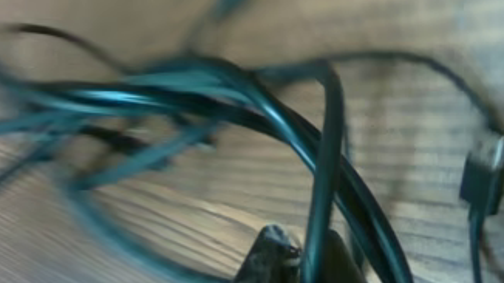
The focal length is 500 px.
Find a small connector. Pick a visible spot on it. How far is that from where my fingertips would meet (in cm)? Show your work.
Where the fingertips would meet: pixel (309, 254), depth: about 9.5 cm
Small connector: pixel (481, 186), depth: about 18.6 cm
Ahead = object depth - fingertip depth = 18.6 - 9.5 = 9.1 cm
Right of the fingertips: about 6.4 cm
Down from the fingertips: about 0.8 cm
Total distance = sqrt(ahead^2 + right^2 + down^2) = sqrt(9.1^2 + 6.4^2 + 0.8^2) = 11.2 cm
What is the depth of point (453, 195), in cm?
19.4
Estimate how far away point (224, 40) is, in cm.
25.6
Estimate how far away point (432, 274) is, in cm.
20.0
